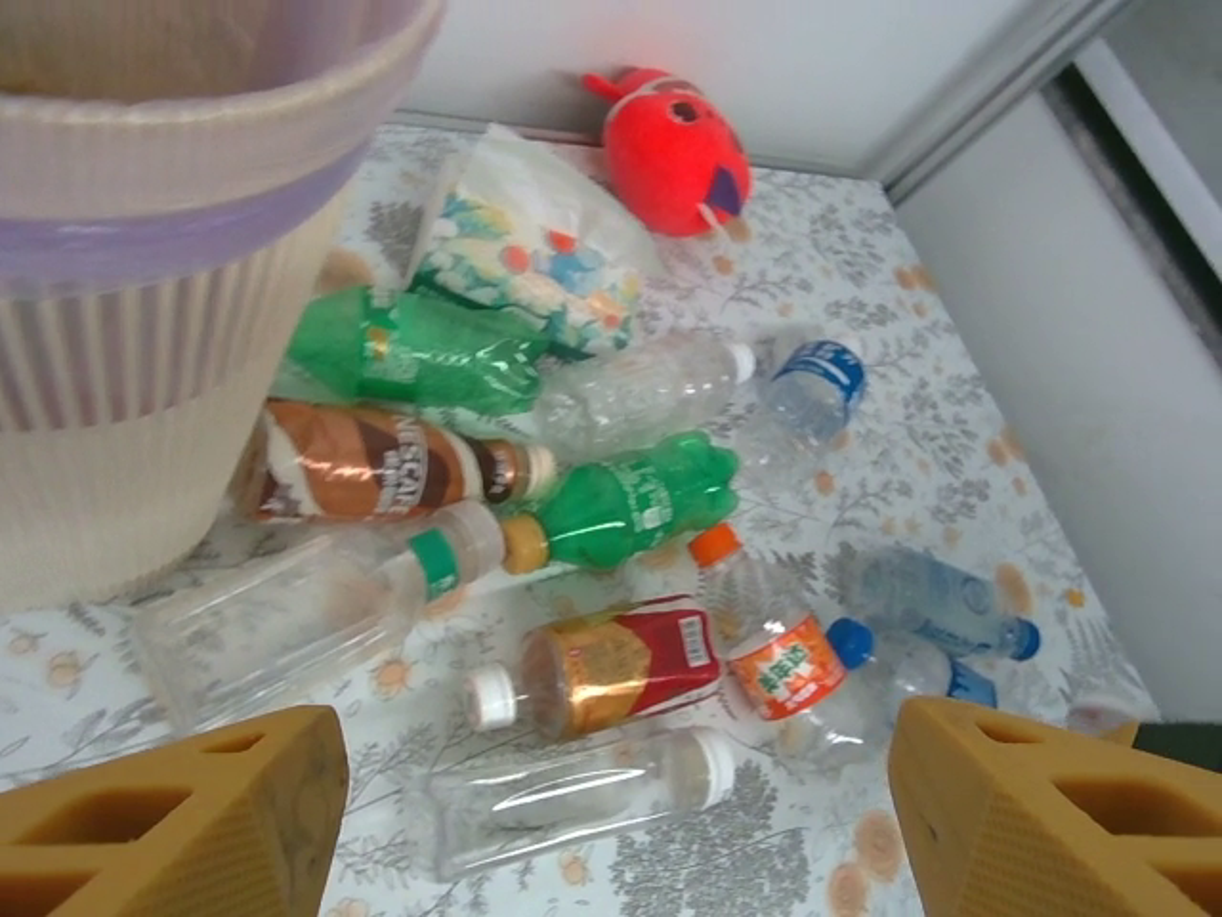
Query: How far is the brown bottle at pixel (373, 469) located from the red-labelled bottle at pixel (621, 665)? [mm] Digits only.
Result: 153
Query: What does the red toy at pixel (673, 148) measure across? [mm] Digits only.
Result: 97
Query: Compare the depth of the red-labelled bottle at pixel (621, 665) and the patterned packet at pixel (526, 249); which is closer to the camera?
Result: red-labelled bottle
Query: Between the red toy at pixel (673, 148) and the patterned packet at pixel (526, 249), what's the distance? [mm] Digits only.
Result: 150
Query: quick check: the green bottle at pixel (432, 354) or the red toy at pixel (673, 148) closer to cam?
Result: green bottle
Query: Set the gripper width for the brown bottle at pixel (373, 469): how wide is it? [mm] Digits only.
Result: 52
